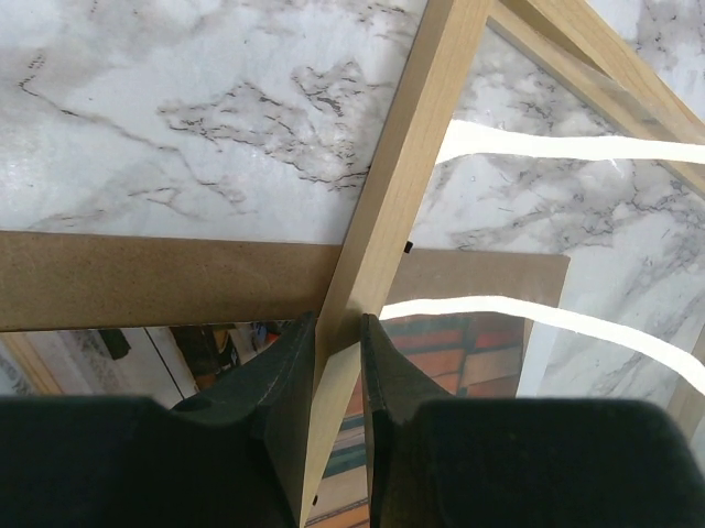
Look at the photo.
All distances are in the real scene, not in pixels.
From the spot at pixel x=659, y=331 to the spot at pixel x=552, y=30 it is 22.4 cm.
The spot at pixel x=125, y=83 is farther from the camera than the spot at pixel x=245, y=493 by 5.4 cm.
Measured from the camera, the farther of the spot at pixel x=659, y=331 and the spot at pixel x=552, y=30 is the spot at pixel x=659, y=331.
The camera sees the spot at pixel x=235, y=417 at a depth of 6.3 cm.
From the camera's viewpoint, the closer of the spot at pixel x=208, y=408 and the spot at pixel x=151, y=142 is the spot at pixel x=208, y=408.
